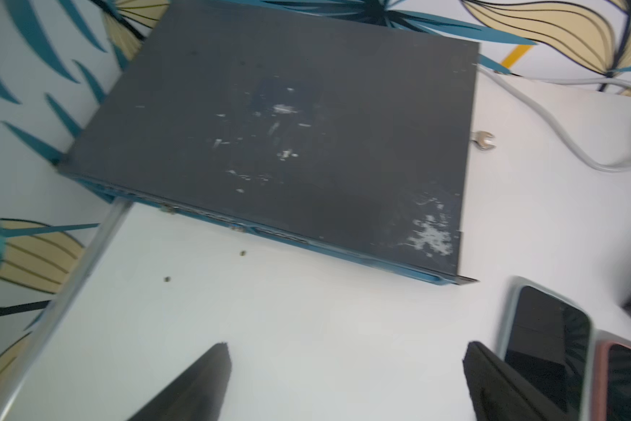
tool-frame planar gripper move to the phone located at (622, 395): Right: 246 mm, then down: 144 mm.
